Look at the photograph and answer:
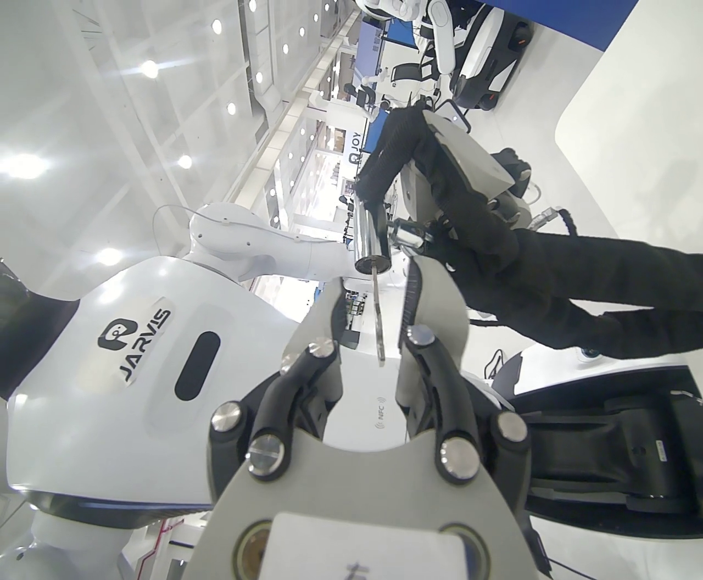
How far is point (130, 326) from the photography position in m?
0.254

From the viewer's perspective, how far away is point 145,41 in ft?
8.610

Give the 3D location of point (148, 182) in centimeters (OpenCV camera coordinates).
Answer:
(-253.0, -119.4, 316.6)

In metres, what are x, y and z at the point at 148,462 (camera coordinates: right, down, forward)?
(-0.181, 0.165, 0.220)

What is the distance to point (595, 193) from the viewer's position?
37.3 cm

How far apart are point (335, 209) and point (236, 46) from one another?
10.107 feet

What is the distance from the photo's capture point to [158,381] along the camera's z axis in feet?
0.789

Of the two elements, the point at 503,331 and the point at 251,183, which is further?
the point at 251,183

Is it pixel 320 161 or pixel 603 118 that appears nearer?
pixel 603 118

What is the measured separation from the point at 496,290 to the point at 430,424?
0.109 m

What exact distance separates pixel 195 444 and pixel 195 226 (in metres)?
0.327

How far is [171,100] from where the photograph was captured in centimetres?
316.0

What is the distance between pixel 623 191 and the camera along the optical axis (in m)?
0.332

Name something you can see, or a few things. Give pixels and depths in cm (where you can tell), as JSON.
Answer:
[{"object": "lock", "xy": [370, 236], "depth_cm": 13.3}, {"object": "key", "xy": [379, 329]}]

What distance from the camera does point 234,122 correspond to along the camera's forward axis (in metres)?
4.323

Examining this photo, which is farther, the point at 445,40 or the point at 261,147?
the point at 261,147

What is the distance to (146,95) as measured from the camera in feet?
9.332

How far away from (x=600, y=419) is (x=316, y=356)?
32.21 inches
